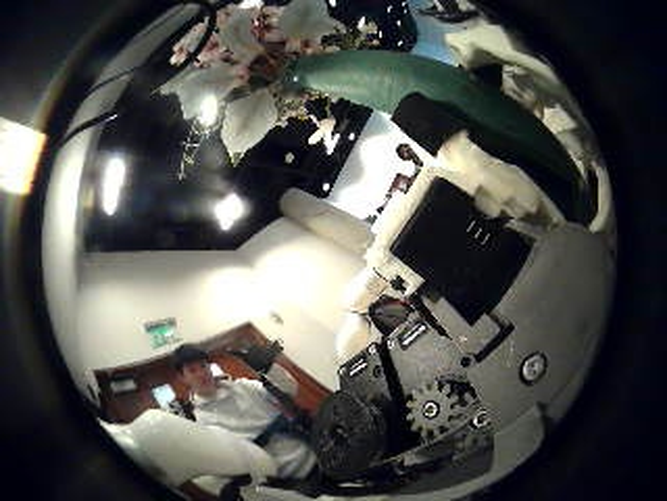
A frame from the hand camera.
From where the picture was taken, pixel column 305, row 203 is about 9.4 feet away.
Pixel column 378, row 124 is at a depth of 12.9 feet.
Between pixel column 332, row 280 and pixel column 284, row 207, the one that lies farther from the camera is pixel column 284, row 207.
